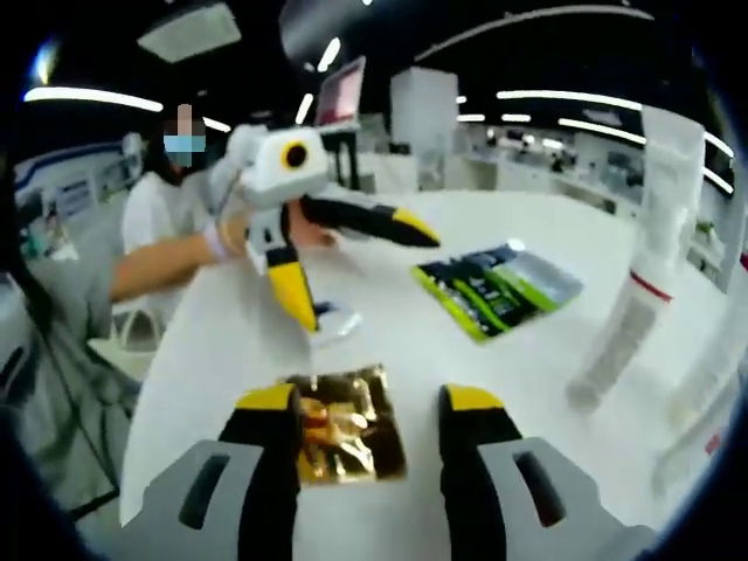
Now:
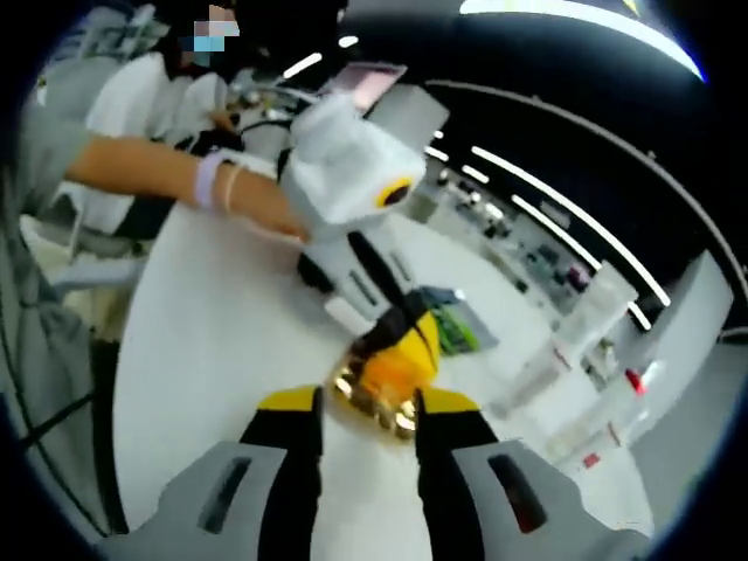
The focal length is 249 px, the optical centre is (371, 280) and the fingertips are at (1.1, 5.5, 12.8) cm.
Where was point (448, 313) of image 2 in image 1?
[499, 276]
